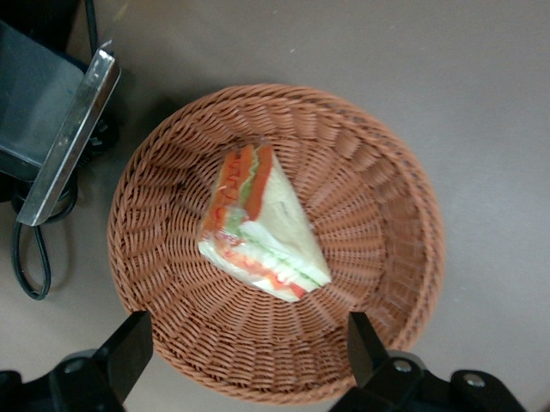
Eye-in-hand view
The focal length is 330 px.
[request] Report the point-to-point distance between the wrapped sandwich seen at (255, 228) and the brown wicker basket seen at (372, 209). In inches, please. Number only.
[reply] 5.9
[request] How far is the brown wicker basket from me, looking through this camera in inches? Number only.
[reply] 12.3
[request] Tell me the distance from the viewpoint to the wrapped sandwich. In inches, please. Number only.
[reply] 8.0
